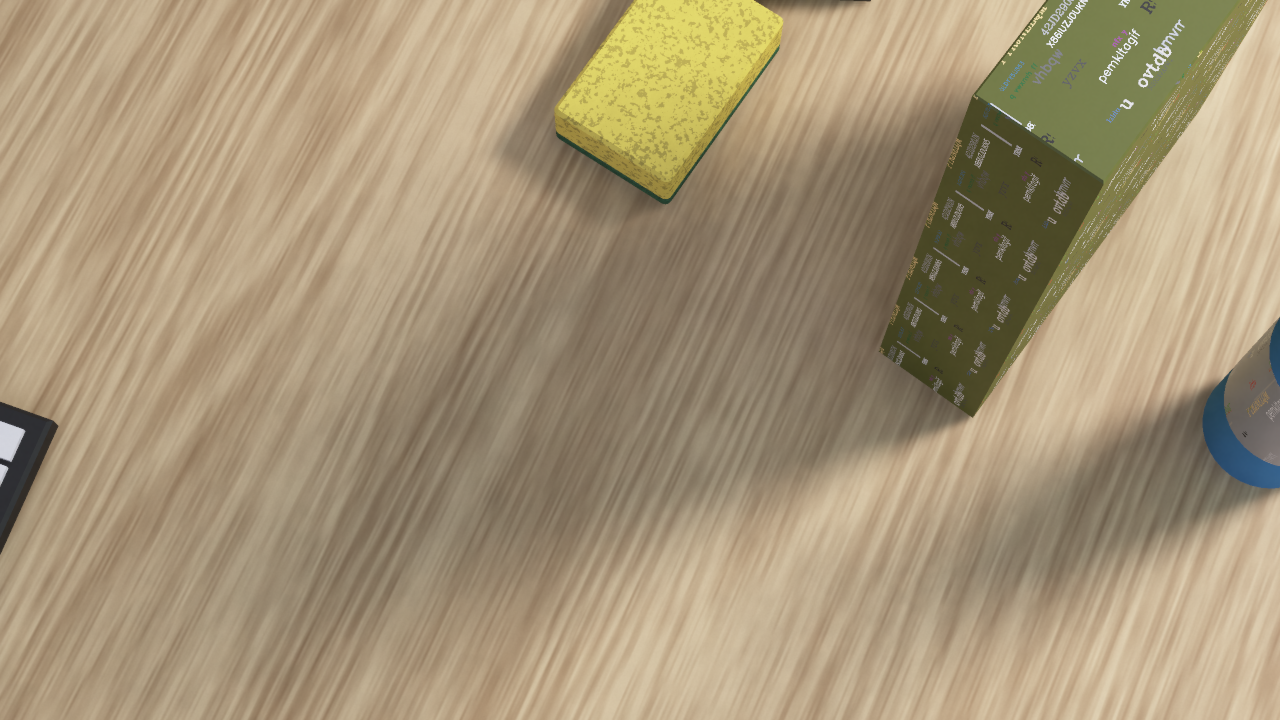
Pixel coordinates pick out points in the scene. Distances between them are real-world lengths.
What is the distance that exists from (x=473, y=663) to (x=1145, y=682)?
1.019ft

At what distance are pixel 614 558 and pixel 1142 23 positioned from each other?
38.1 cm

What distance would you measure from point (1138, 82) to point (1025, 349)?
1.001 feet

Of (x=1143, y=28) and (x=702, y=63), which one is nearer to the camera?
(x=1143, y=28)

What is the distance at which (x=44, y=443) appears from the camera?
1.031m

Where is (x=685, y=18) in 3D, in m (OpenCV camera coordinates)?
(0.022, -0.167, 1.072)

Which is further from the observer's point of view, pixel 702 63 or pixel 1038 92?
pixel 702 63

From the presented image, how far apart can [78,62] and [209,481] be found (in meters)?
0.230

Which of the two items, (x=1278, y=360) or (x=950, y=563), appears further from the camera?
(x=950, y=563)

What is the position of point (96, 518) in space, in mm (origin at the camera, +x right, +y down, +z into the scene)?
(-256, 75, 1031)

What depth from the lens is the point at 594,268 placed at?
106.8 centimetres

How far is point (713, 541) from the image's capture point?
102.9cm

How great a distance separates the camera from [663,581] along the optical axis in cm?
102.3

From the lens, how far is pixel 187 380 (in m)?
1.051

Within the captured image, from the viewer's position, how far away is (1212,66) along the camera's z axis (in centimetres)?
91.0

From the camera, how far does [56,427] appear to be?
40.94 inches

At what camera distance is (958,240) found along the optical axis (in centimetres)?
88.0

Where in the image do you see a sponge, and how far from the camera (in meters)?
[666,87], 1.061 meters
